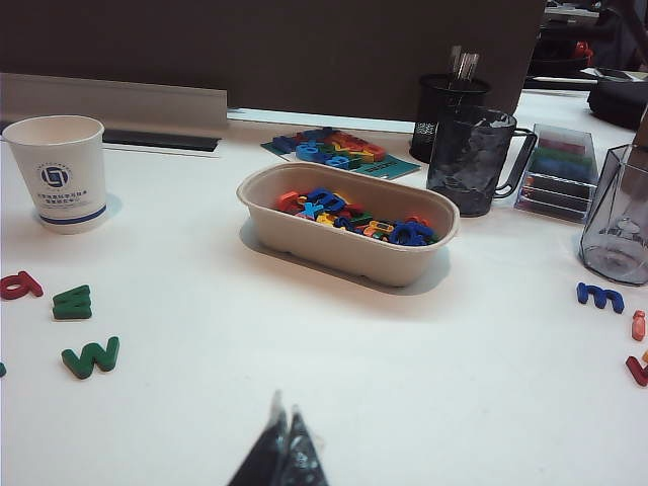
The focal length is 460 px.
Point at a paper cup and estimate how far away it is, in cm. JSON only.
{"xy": [57, 149], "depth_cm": 35.8}
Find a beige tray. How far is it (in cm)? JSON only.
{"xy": [388, 263], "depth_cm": 34.9}
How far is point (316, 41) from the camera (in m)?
0.63
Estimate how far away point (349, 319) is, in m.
0.34
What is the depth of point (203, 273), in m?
0.37
